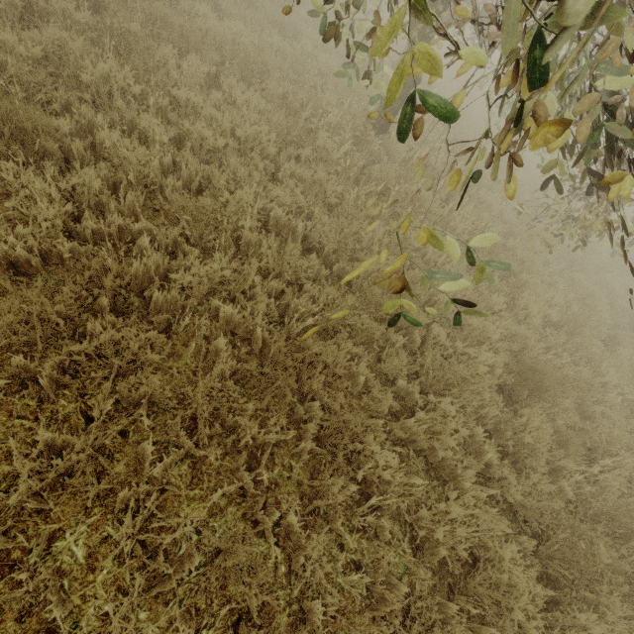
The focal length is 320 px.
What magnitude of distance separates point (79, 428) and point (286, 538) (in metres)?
1.84

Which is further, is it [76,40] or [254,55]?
[254,55]

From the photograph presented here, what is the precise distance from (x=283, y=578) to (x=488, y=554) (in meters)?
2.00

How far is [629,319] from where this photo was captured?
7801 millimetres

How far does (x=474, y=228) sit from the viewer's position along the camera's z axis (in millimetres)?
6059

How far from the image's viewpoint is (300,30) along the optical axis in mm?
9094

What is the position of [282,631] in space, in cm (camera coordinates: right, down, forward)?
(-25, 227, 229)

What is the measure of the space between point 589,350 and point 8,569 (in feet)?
27.3

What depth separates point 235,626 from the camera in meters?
2.19

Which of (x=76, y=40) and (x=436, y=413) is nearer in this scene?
(x=436, y=413)

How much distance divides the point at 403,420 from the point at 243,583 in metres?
2.05

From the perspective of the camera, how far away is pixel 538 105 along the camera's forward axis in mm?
1370

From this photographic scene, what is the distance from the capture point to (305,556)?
2.52 meters

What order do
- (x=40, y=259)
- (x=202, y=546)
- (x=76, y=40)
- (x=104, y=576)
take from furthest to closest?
(x=76, y=40), (x=40, y=259), (x=202, y=546), (x=104, y=576)

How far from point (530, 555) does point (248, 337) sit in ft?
13.0

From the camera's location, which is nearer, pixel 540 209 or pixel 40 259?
pixel 40 259

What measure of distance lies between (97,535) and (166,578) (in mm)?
548

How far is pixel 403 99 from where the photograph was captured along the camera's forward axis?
638cm

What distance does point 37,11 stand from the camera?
4156mm

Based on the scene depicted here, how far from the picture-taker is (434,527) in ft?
9.04

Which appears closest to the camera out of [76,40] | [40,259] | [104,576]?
[104,576]

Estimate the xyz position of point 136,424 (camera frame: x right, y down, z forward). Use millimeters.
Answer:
(-1466, 871, 2570)

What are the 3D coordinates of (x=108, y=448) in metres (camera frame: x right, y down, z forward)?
(-1.59, 1.00, 2.41)
